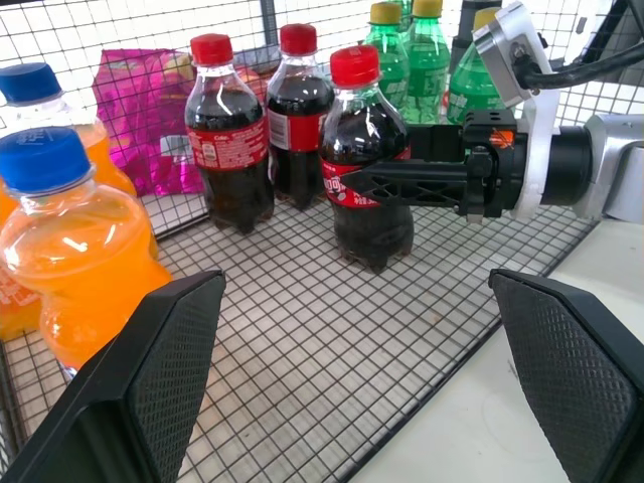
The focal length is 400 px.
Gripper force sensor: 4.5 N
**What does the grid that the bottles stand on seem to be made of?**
It seems to be made of thin metal wire.

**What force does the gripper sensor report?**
The gripper sensor reports a force of 4.5 N.

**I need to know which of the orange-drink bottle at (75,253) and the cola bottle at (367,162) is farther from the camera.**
The cola bottle.

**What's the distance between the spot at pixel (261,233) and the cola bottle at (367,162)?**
13.8 centimetres.

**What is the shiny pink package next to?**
The shiny pink package is next to the bottles of dark cola and the bottles of orange drink.

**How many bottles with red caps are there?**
Three bottles

